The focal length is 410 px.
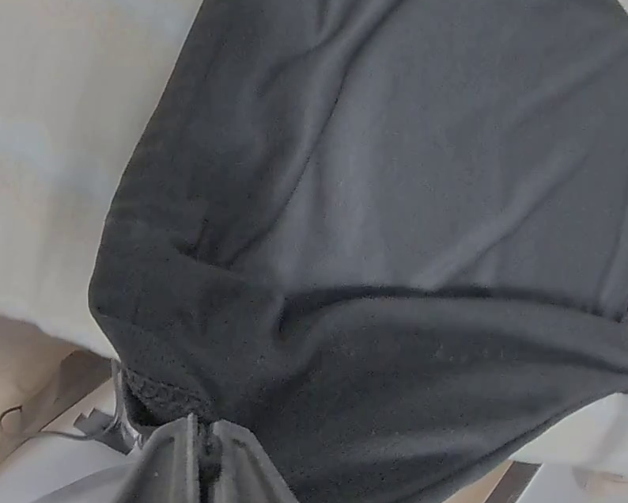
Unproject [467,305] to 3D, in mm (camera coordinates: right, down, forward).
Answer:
(101, 35, 271)

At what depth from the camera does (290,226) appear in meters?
0.20

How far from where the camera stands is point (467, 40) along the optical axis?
0.23 m

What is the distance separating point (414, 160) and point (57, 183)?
0.603ft

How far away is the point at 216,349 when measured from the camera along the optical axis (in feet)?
0.59

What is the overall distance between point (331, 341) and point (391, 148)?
0.11 m

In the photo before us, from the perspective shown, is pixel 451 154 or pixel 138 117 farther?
pixel 451 154

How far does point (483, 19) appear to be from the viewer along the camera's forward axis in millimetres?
232

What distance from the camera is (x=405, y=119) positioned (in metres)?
0.22

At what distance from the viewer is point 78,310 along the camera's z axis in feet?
0.55

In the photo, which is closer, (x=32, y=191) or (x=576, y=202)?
(x=32, y=191)

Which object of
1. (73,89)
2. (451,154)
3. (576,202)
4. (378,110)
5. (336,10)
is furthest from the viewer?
(576,202)

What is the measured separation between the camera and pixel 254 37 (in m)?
0.17

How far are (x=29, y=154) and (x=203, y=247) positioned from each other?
8.5 centimetres

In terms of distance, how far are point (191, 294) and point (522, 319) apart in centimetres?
24.8

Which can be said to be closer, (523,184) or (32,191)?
(32,191)

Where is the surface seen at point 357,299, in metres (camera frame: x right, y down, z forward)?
(0.024, 0.026, 0.228)

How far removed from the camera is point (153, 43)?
5.87 inches

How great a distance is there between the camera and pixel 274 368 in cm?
21.0

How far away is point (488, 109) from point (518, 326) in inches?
6.10

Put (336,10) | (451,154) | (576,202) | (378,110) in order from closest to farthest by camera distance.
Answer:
(336,10), (378,110), (451,154), (576,202)

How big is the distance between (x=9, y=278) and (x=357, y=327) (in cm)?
17.9

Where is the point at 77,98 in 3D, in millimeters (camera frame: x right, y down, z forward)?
(-93, -62, 140)
